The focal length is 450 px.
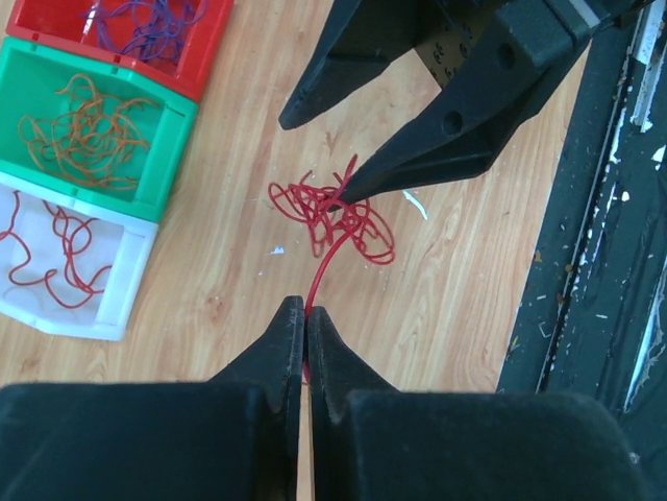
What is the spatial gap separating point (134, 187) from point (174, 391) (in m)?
0.465

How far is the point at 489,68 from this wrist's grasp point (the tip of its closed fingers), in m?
0.096

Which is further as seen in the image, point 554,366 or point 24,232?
point 24,232

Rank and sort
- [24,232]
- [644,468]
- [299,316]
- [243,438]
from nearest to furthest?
[243,438], [299,316], [644,468], [24,232]

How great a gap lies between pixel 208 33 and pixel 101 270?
0.259 m

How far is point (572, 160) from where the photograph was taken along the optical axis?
408 millimetres

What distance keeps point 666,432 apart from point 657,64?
0.311 metres

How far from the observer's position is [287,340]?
0.105 metres

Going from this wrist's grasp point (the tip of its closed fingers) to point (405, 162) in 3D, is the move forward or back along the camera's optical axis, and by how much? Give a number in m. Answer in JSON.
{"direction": "forward", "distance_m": 0.031}

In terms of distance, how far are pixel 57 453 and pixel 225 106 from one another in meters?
0.459

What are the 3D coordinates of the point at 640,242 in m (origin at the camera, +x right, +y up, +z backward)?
(0.260, 0.006, -0.395)

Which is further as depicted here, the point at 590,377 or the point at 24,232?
the point at 24,232

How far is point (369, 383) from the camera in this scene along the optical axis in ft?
0.272

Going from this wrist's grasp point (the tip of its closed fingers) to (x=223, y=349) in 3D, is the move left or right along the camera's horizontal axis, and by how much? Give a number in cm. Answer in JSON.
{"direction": "left", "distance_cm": 10.0}

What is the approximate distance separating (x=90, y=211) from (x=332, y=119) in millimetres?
238

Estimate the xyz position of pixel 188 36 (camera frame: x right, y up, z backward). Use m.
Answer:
(-0.135, 0.198, -0.409)

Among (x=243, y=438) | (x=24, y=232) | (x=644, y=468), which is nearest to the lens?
(x=243, y=438)

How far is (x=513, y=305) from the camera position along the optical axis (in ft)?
1.334

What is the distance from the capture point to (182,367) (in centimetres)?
44.4

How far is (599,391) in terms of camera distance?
15.49 inches

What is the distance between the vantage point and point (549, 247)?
0.408 meters

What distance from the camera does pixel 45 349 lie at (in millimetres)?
464

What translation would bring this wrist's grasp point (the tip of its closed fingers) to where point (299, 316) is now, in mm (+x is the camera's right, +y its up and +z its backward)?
(0, 1, 22)

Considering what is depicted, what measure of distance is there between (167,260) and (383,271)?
8.57 inches

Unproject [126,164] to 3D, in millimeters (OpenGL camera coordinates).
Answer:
(-215, 89, -453)

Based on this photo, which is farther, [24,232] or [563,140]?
[24,232]

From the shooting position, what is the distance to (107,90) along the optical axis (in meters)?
0.434
